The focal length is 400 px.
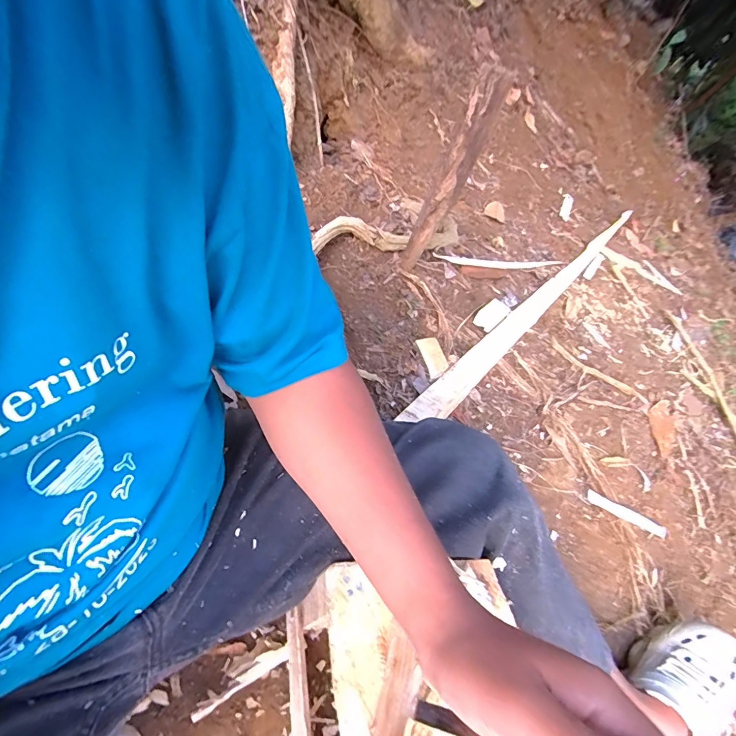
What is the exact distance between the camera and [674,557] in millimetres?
747

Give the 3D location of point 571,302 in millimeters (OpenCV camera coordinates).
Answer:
(560, -182, 1107)

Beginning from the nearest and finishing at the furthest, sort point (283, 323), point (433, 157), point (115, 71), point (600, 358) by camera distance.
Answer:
point (115, 71)
point (283, 323)
point (600, 358)
point (433, 157)

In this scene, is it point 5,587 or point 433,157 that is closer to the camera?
point 5,587

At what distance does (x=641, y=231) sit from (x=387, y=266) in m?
1.555

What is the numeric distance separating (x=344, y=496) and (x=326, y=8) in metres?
1.265

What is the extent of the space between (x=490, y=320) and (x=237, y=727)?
80.6 centimetres

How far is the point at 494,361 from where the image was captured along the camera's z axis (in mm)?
849

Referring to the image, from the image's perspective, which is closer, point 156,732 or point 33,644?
point 33,644

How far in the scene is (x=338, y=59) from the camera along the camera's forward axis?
1023 millimetres

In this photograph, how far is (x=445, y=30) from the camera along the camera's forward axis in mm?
1563

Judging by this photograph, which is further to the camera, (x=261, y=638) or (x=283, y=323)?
(x=261, y=638)

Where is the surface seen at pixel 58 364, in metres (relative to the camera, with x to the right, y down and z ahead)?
(-0.138, -0.002, 0.179)

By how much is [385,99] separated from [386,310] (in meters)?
0.759

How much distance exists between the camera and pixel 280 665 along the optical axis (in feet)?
1.572

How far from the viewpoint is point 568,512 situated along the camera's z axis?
703 millimetres

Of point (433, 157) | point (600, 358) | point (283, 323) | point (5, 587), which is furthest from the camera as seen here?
point (433, 157)

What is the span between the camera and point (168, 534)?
0.841ft

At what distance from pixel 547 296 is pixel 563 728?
1061 mm

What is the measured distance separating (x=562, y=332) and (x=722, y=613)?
25.50 inches

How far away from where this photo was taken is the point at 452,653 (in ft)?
0.689

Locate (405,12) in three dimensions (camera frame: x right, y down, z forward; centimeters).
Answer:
(12.5, -116.8, 132.0)

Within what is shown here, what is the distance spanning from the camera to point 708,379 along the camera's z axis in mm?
1215
